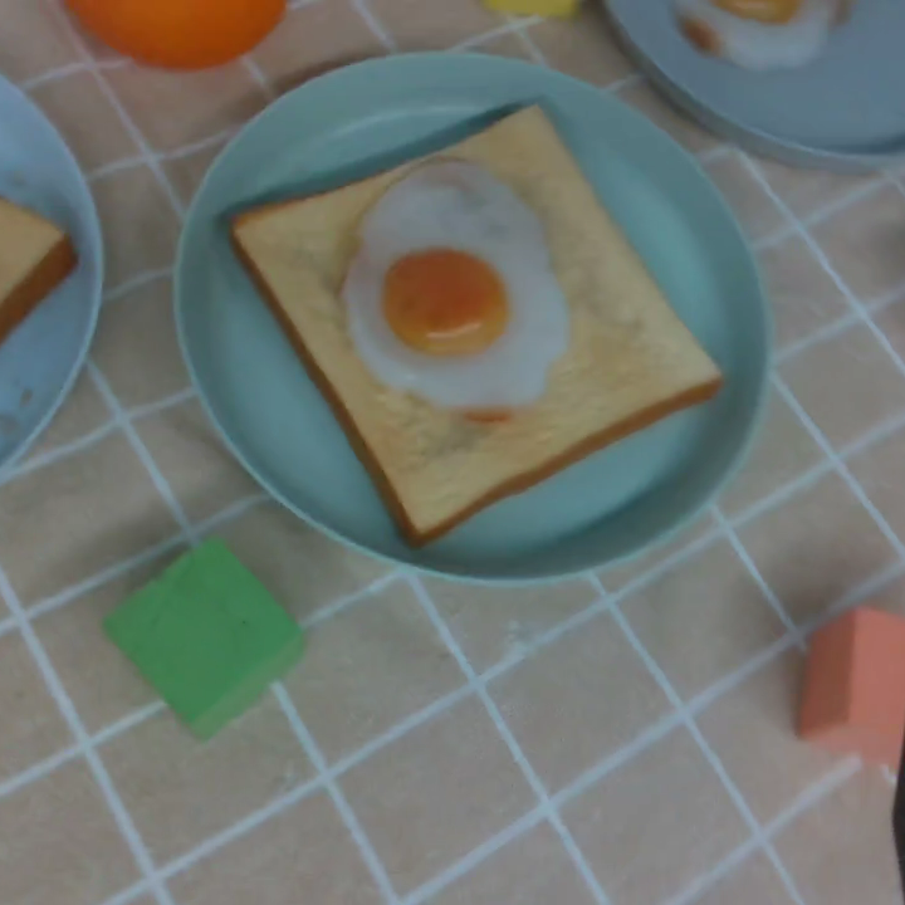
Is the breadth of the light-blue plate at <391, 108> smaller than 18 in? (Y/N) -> Y.
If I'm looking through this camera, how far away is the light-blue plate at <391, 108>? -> 0.40 m.
